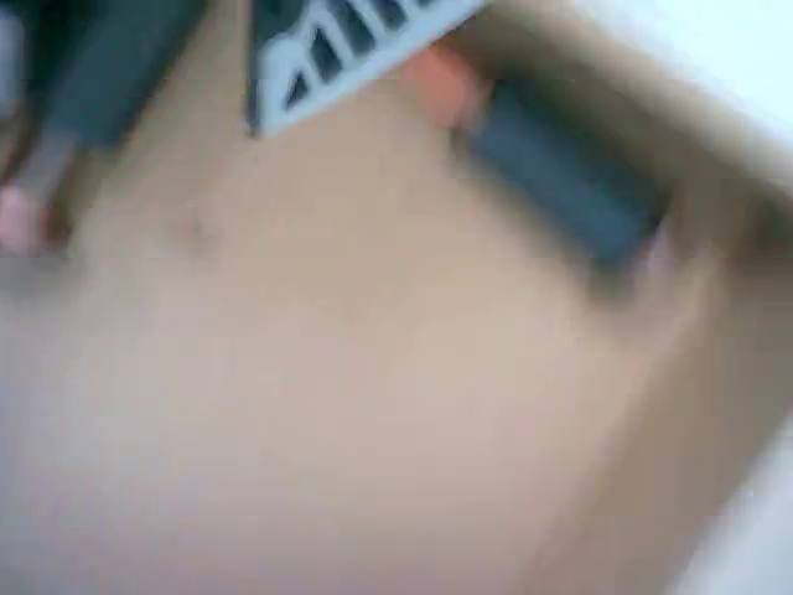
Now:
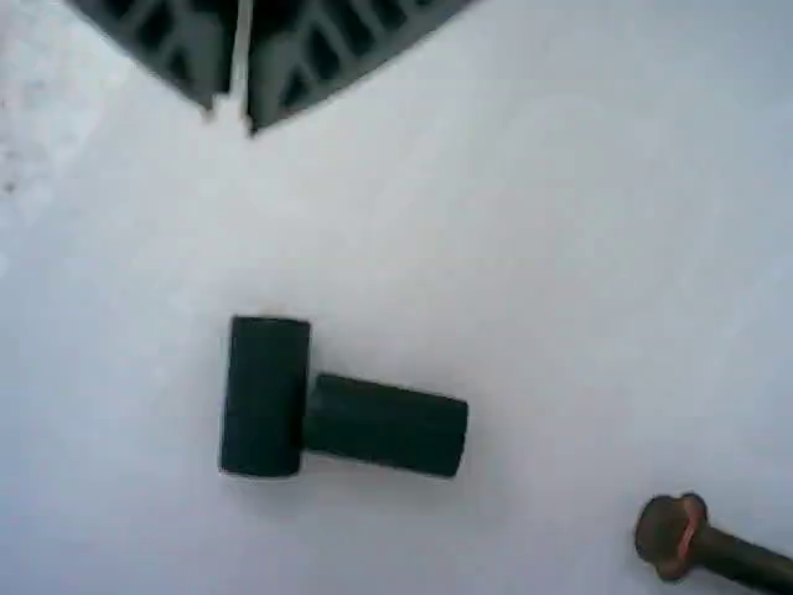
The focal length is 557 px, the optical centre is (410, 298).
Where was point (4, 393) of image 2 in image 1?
out of view
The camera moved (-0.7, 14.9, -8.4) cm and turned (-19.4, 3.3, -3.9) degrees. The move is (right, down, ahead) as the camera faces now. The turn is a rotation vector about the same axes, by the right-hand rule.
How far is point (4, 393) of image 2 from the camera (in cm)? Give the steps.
Match in image 1: out of view, so can't triangulate
Depth ≈ 28.0 cm
